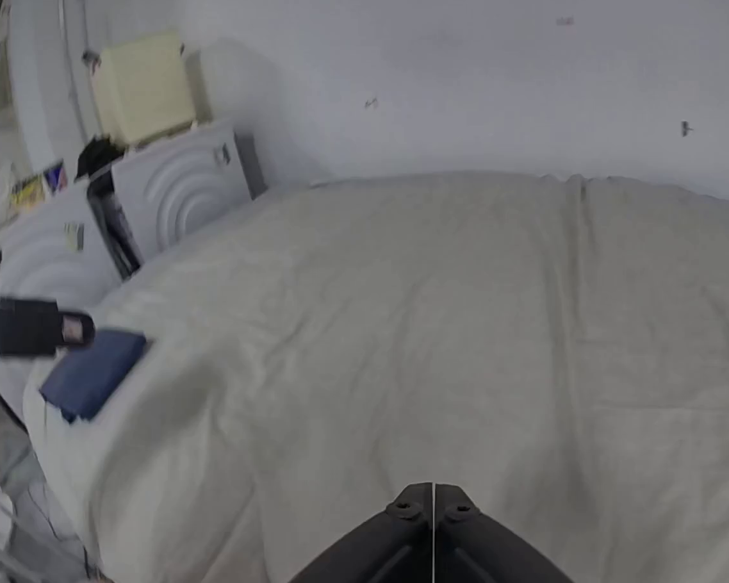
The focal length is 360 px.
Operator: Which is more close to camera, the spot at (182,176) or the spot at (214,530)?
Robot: The spot at (214,530)
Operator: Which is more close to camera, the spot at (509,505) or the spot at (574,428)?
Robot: The spot at (509,505)
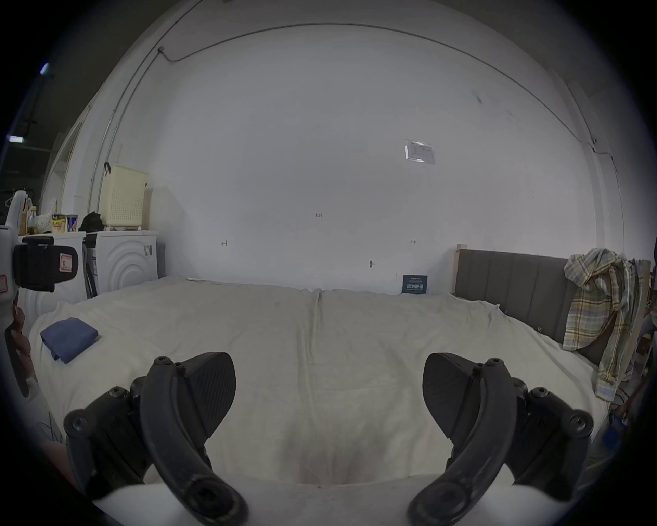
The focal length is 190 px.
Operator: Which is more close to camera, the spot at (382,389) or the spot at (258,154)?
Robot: The spot at (382,389)
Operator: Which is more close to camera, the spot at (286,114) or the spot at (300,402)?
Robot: The spot at (300,402)
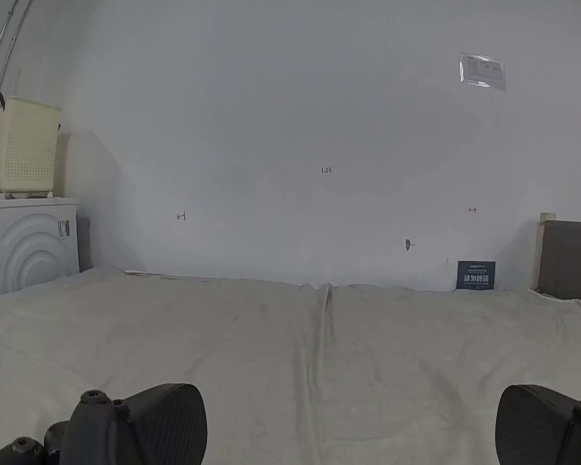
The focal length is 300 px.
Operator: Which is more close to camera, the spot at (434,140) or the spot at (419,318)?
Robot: The spot at (419,318)
